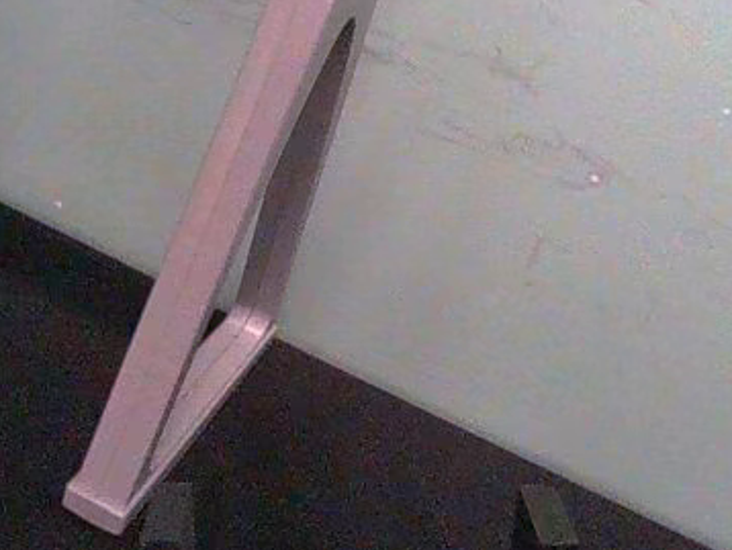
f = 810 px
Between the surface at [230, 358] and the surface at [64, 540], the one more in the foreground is the surface at [64, 540].
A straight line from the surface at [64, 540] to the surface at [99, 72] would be 248 mm long.
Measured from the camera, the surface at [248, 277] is 405 mm away.
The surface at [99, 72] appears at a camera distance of 420 mm.
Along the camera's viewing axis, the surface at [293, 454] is 368 mm out.
